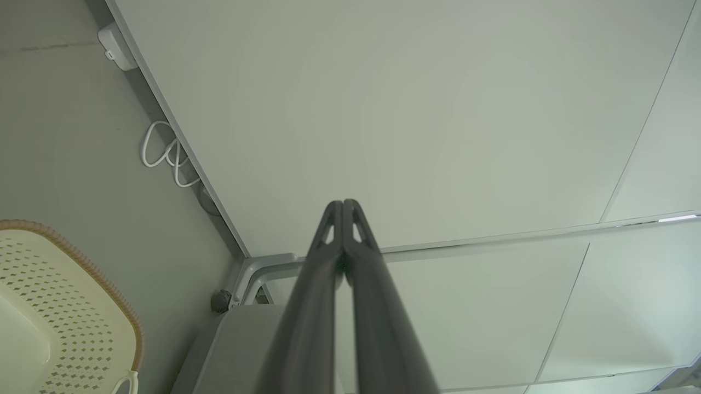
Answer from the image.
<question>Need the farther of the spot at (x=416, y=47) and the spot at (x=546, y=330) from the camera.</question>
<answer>The spot at (x=546, y=330), by depth.</answer>
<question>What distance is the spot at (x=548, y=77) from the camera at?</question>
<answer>It's about 60.4cm away.</answer>
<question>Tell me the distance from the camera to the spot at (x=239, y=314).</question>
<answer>Its depth is about 69.5cm.</answer>
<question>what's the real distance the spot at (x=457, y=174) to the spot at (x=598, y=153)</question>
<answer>About 38.0cm.</answer>
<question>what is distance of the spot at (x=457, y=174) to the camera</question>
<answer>75.8cm from the camera.</answer>
